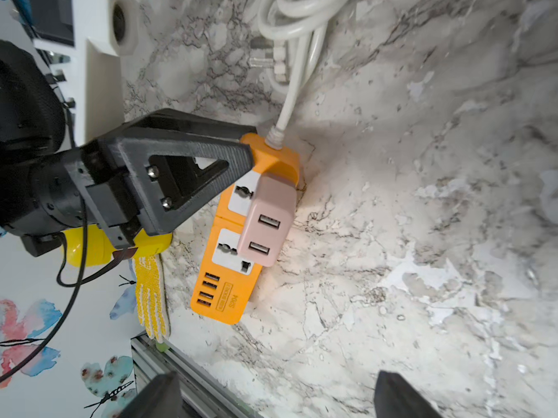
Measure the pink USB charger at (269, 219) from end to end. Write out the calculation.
True span: about 5.2 cm
Edge pixels: (256, 262), (282, 178)
Apparent span = sqrt((282 - 256)^2 + (262 - 178)^2) = 88 px
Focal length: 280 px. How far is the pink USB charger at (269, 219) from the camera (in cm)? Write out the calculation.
Distance = focal length * true span / apparent span = 280 * 5.2 / 88 = 16.5 cm
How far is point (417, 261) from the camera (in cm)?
16.8
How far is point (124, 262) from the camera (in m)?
0.56
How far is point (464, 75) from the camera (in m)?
0.14
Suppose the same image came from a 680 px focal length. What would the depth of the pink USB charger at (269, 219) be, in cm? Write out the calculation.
Distance = focal length * true span / apparent span = 680 * 5.2 / 88 = 40.2 cm
